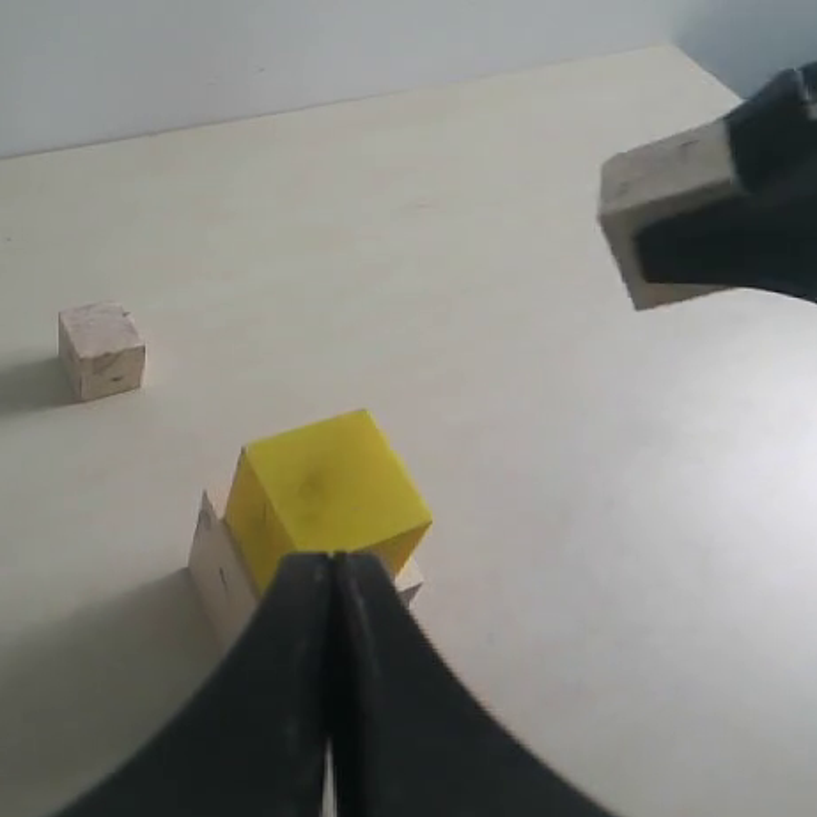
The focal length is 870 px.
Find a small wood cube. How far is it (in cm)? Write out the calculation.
Location: (98, 337)
Opposite edges: (90, 305), (112, 393)
Apparent span = sqrt((112 - 90)**2 + (393 - 305)**2) = 91 px
Physical span ~ 5.3 cm
Depth = focal length * physical span / apparent span = 870 * 5.3 / 91 = 50.7 cm
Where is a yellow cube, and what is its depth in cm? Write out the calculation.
Location: (323, 486)
Opposite edges: (233, 536), (411, 481)
Apparent span = sqrt((411 - 233)**2 + (536 - 481)**2) = 186 px
Physical span ~ 8.3 cm
Depth = focal length * physical span / apparent span = 870 * 8.3 / 186 = 38.8 cm
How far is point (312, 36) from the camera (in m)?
0.711
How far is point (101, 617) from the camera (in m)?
0.444
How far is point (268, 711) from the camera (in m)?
0.078
